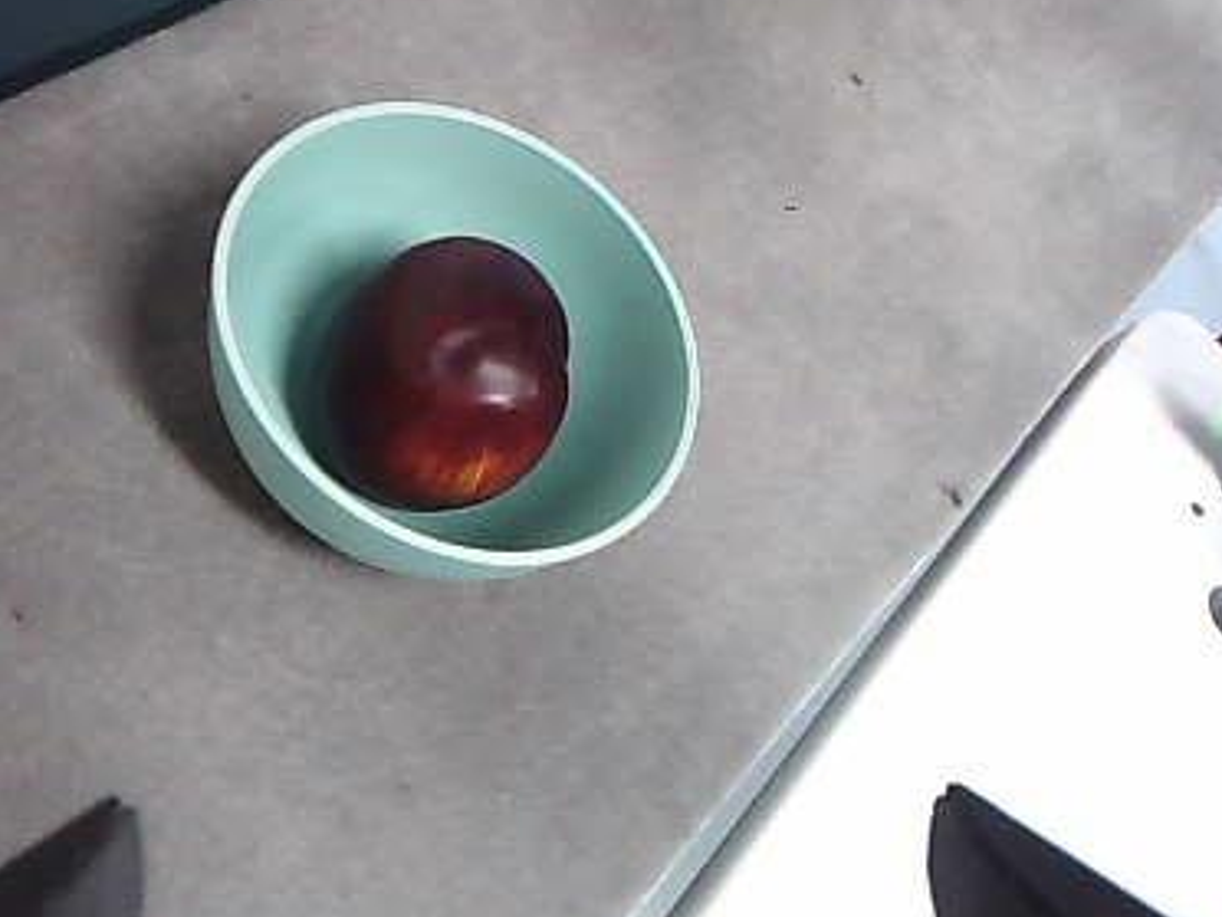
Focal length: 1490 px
the plum near [448, 373] span across (cm)	5.1
range to the bowl near [277, 228] (cm)	36.1
